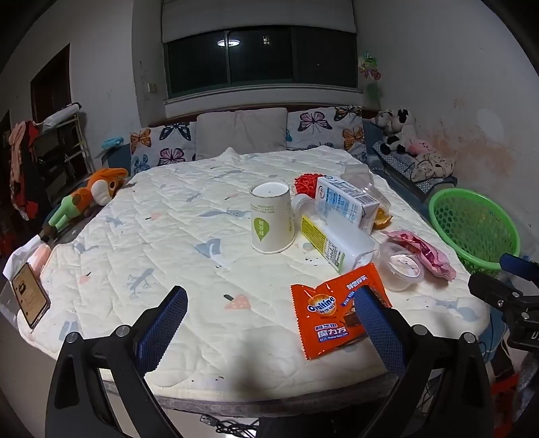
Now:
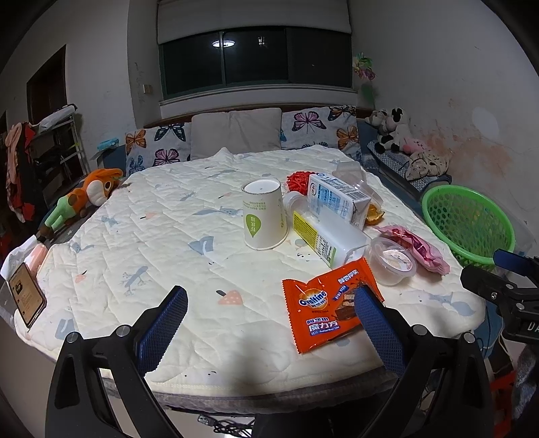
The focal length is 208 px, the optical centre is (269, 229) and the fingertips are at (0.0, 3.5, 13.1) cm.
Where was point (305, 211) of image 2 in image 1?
[313, 214]
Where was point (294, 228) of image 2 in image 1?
[302, 231]
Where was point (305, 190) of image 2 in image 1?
[313, 193]
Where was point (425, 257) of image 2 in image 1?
[433, 263]
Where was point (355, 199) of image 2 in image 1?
[364, 203]
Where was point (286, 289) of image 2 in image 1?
[295, 294]
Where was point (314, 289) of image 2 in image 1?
[323, 294]
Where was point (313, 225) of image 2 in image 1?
[321, 229]
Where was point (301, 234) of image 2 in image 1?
[309, 237]
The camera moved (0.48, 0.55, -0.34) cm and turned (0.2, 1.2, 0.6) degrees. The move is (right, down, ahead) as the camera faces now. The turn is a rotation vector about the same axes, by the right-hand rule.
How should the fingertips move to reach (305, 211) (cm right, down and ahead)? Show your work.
Same point in image 1: (313, 214)
Lens distortion: small
With the camera's turn undone = (313, 214) rotated by (-0.2, -1.2, -0.6) degrees = (308, 214)
Disparity in x = 308 - 305 = 3 px, too small to triangulate
Depth by eye: about 30.8 cm
Right of the camera = (x - centre x) * depth / focal length = (305 - 269) * 30.8 / 208 = 5.3 cm
Down from the camera = (y - centre y) * depth / focal length = (211 - 229) * 30.8 / 208 = -2.7 cm
From the fingertips = (right, down, depth) - fingertips = (5.3, -2.7, 30.8) - (0.0, 3.5, 13.1) = (5.3, -6.2, 17.7) cm
Is that point where the fingertips would close? no
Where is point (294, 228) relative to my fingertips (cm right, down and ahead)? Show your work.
Same point in image 1: (302, 231)
Lens distortion: small
With the camera's turn undone = (302, 231) rotated by (-0.2, -1.2, -0.6) degrees = (298, 231)
Disparity in x = 298 - 294 = 4 px, too small to triangulate
Depth by eye: about 31.8 cm
Right of the camera = (x - centre x) * depth / focal length = (294 - 269) * 31.8 / 208 = 3.8 cm
Down from the camera = (y - centre y) * depth / focal length = (228 - 229) * 31.8 / 208 = -0.2 cm
From the fingertips = (right, down, depth) - fingertips = (3.8, -0.2, 31.8) - (0.0, 3.5, 13.1) = (3.8, -3.7, 18.7) cm
Is that point where the fingertips would close? no
